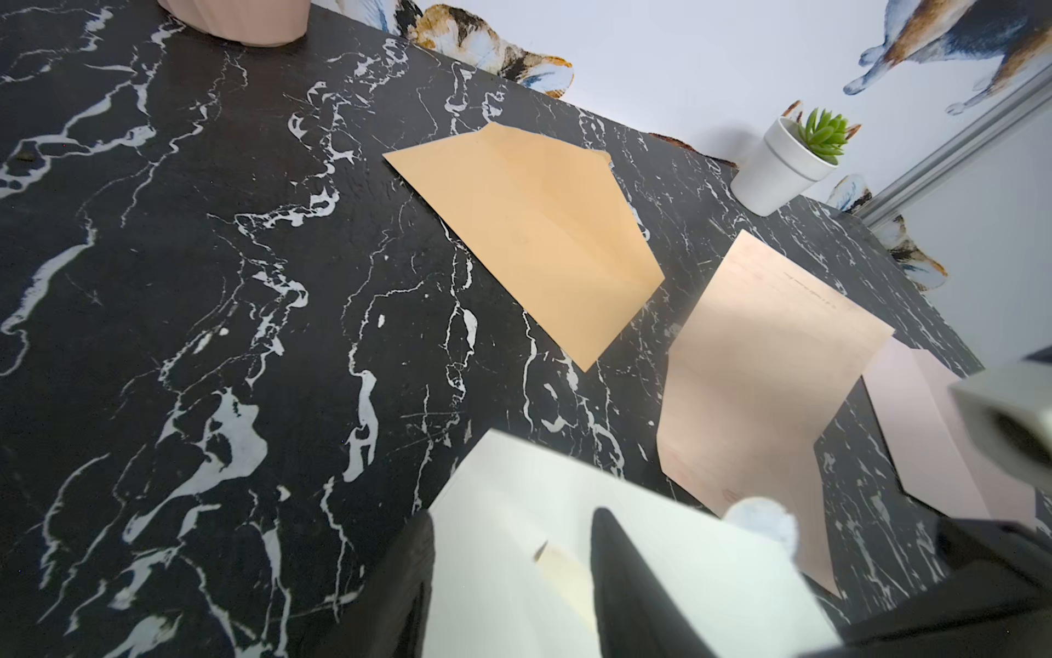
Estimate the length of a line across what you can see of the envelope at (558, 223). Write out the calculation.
Actual span ≈ 21.5 cm
Edges: (474, 132), (638, 310)
Apparent span = √((638 - 474)² + (310 - 132)²) = 242 px
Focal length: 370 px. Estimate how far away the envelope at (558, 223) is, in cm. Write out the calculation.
Distance from the camera = focal length · actual span / apparent span = 370 · 21.5 / 242 = 32.9 cm
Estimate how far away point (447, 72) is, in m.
0.389
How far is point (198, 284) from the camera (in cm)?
18.7
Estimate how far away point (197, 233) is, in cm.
20.1
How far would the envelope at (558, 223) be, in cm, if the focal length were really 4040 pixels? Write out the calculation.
Distance from the camera = focal length · actual span / apparent span = 4040 · 21.5 / 242 = 358.9 cm
